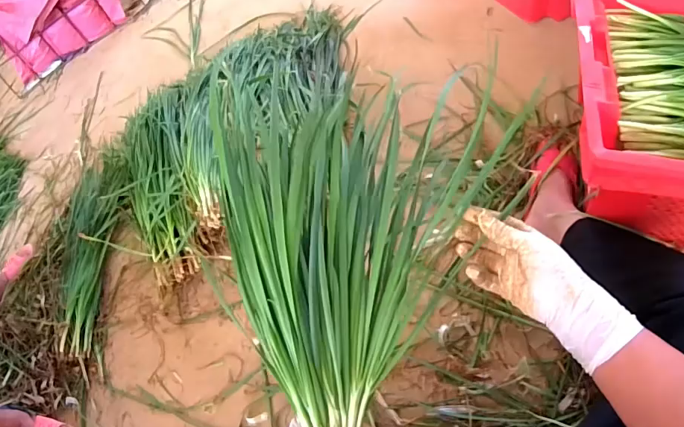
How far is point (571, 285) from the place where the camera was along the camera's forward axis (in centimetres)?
36.2

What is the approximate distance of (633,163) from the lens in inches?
18.66

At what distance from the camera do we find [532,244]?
0.383 metres

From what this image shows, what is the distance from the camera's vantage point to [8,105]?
1618 mm

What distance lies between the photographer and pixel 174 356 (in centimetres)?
85.3

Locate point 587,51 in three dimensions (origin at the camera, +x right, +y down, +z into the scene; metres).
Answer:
(0.329, -0.227, 0.535)

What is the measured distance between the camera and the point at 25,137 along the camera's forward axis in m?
1.456

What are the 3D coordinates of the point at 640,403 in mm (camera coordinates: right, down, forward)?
(246, 158, 300)

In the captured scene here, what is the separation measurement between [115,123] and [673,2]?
1.419m

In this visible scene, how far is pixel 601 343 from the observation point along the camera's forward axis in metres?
0.335

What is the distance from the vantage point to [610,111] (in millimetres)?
495

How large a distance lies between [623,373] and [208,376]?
2.334 ft

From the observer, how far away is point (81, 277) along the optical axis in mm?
952

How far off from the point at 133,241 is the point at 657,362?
1.025 metres

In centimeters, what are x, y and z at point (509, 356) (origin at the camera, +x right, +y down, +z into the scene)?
(26.3, 22.7, 67.0)
